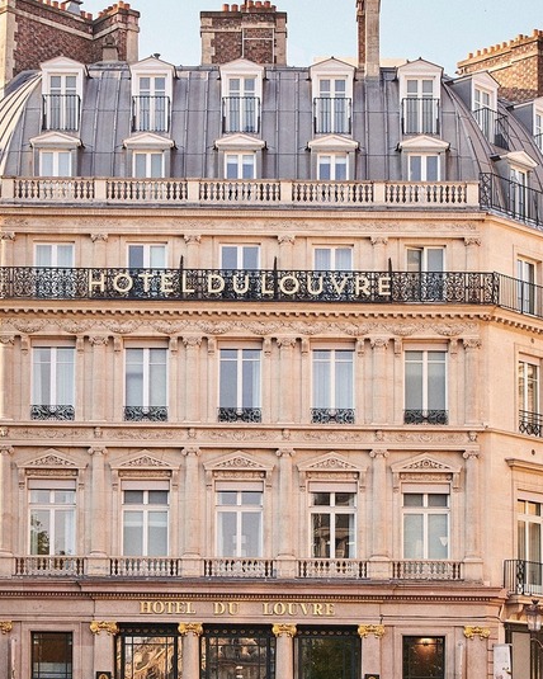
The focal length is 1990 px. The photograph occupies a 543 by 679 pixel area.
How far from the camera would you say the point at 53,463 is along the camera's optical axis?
48553 millimetres

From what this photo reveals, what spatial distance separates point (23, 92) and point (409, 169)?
34.5ft

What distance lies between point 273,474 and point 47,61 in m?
12.9

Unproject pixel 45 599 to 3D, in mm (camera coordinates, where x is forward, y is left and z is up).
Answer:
(47741, 5432, -6240)

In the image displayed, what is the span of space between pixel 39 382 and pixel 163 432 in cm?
337

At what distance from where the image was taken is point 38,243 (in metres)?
49.8

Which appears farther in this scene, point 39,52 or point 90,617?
point 39,52

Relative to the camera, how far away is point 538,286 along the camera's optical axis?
51.5 meters

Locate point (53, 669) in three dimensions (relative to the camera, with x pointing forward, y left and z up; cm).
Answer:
(4775, 522, -791)

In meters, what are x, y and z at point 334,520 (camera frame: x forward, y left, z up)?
(48.55, -1.53, -4.41)

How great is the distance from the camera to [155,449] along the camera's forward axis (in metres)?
48.6

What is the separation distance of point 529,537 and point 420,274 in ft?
23.7

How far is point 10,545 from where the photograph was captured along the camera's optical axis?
4822cm

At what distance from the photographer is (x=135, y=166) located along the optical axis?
5071 centimetres

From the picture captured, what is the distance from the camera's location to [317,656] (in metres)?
47.9

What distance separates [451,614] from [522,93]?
17.3 m

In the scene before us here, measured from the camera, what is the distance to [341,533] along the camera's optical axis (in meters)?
48.6

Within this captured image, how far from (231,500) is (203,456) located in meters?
1.28

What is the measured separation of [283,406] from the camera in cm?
4880

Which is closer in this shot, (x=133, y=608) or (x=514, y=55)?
(x=133, y=608)

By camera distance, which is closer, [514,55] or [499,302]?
[499,302]
